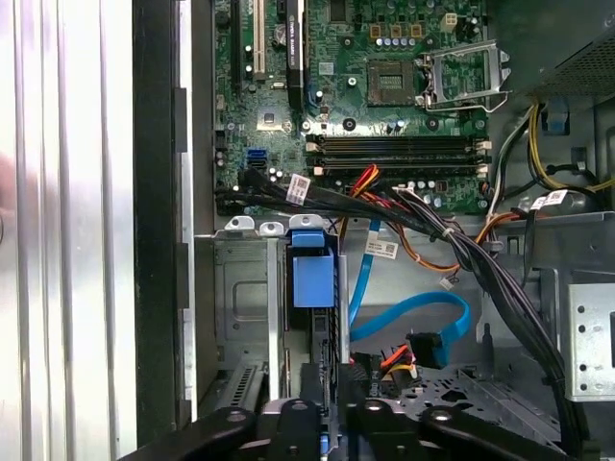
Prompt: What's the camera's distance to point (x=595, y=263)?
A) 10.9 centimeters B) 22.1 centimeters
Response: B)

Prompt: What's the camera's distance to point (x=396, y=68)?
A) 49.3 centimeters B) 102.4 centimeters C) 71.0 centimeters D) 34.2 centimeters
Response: D)

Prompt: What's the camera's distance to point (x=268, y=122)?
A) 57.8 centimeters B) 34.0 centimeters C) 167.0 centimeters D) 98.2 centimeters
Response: B)

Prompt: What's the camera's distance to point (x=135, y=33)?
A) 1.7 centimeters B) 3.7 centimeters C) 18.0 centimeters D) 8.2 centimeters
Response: C)

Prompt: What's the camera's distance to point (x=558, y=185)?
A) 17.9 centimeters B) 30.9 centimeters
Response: B)

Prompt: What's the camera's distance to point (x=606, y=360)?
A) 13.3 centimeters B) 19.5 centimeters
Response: B)

